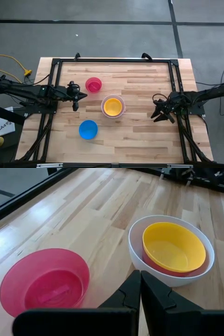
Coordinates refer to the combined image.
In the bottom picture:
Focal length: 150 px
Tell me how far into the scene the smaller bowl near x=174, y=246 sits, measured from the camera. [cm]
Approximately 33.2 centimetres
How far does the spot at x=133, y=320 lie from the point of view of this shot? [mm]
Approximately 36 millimetres
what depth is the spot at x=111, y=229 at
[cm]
Approximately 38.6 centimetres
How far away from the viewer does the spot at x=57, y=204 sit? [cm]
Approximately 44.8 centimetres
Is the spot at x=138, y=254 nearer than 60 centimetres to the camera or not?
Yes
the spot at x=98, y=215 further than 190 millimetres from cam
Yes
